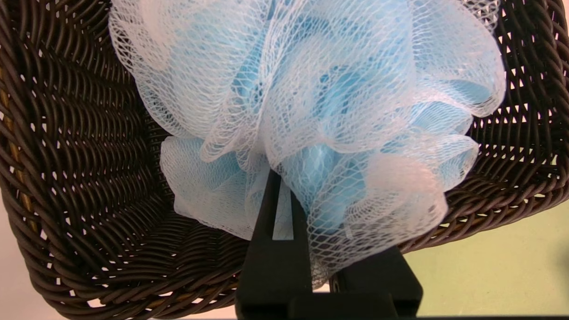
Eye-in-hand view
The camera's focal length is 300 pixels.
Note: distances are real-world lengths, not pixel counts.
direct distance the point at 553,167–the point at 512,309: 155 millimetres
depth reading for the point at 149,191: 217 millimetres
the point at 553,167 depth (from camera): 174 millimetres
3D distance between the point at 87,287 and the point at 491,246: 301 millimetres
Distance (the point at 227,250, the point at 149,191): 88 millimetres
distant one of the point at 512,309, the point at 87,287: the point at 512,309
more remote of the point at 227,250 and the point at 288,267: the point at 227,250
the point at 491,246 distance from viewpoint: 263 millimetres
